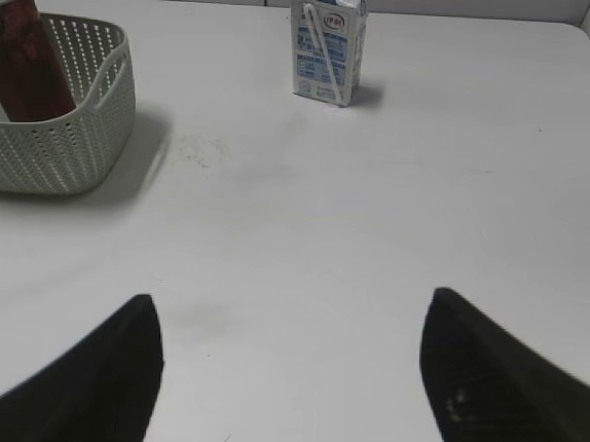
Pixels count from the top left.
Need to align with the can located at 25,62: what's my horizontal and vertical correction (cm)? left by 19.2, then up by 3.0
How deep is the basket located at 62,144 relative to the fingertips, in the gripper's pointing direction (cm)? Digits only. 26.5
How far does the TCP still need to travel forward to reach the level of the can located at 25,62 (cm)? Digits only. 29.6
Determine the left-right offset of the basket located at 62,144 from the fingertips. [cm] left by 16.3
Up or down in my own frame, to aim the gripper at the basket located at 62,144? down
